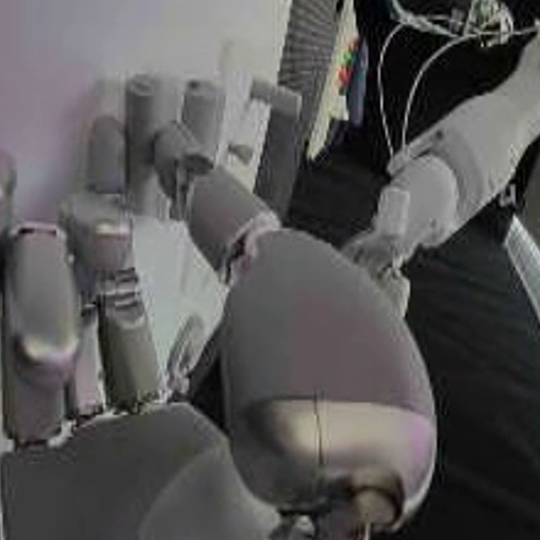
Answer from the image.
What distance is there between pixel (18,141) and pixel (288,150), in mm? Roughly is fine. Looks like 465 millimetres.
Report the depth value at pixel (18,141). Measure in mm. Roughly is fine. Its depth is about 84 millimetres.
Estimate depth: pixel (398,8). Measure in mm. Roughly is fine. 926 millimetres from the camera.
Which of the two, pixel (281,74) or pixel (160,104), is further from the camera? I think pixel (281,74).
